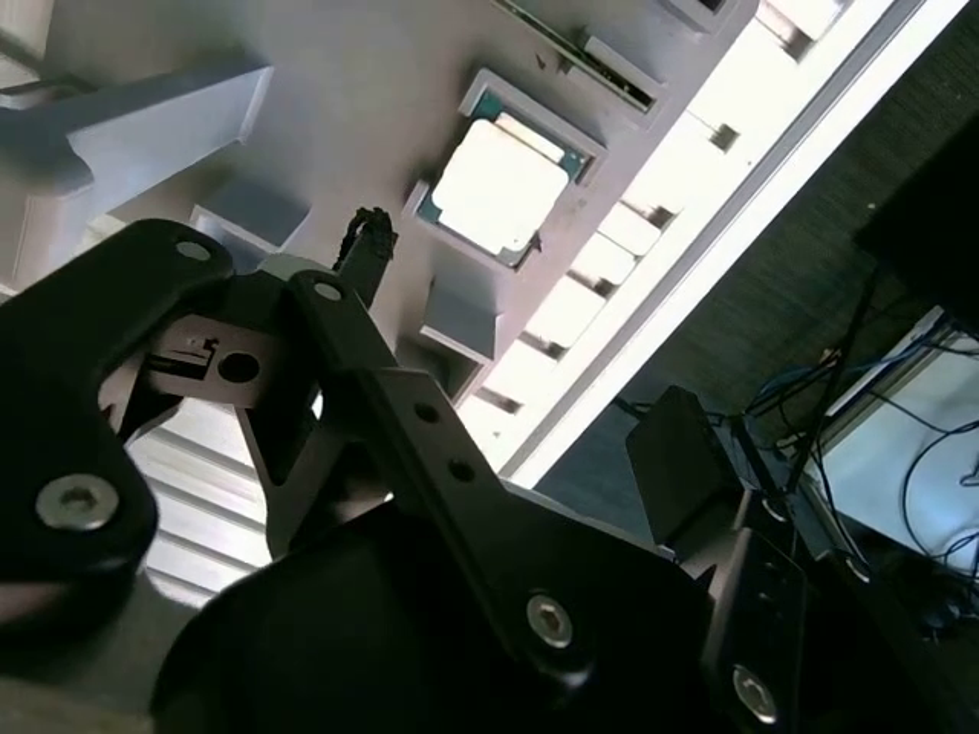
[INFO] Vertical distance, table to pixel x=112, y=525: 21.1cm
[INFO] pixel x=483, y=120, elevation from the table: 1.7cm
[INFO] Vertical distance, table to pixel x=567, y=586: 20.5cm
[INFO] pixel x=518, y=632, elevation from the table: 21.4cm
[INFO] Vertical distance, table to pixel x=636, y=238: 0.0cm
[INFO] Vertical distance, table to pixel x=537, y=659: 21.6cm
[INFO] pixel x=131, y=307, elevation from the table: 17.7cm
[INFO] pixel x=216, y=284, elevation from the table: 16.1cm
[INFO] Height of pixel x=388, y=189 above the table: 0.0cm
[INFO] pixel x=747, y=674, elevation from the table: 21.2cm
